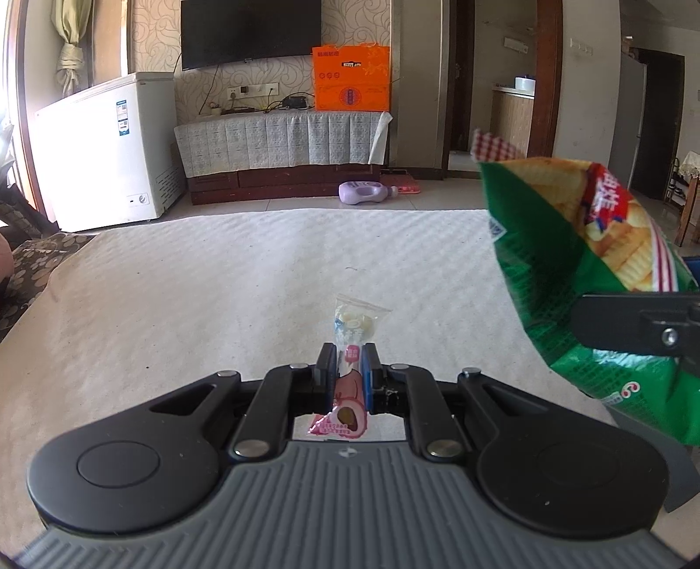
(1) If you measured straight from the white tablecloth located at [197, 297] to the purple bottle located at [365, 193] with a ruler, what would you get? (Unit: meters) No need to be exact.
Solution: Roughly 1.5 meters.
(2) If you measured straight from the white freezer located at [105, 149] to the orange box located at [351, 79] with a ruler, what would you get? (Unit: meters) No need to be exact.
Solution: Roughly 1.4 meters.
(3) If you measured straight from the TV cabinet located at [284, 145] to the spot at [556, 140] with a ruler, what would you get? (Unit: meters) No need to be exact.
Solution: Roughly 2.2 meters.
